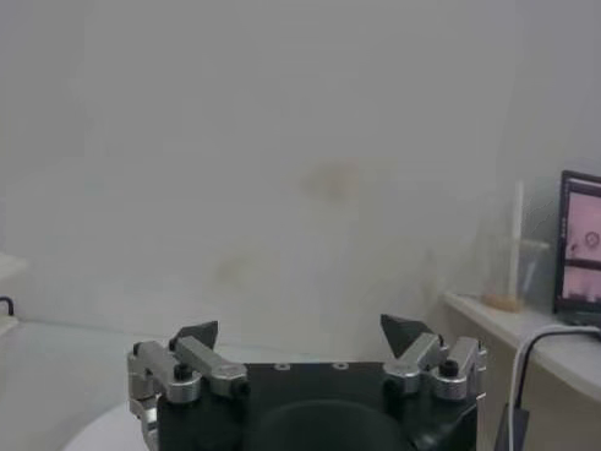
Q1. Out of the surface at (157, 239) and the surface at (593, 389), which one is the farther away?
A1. The surface at (157, 239)

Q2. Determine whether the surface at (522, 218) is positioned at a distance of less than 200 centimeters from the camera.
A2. Yes

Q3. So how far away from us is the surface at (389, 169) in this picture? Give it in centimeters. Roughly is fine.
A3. 72 centimeters

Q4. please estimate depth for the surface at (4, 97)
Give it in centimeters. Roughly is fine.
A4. 63 centimeters

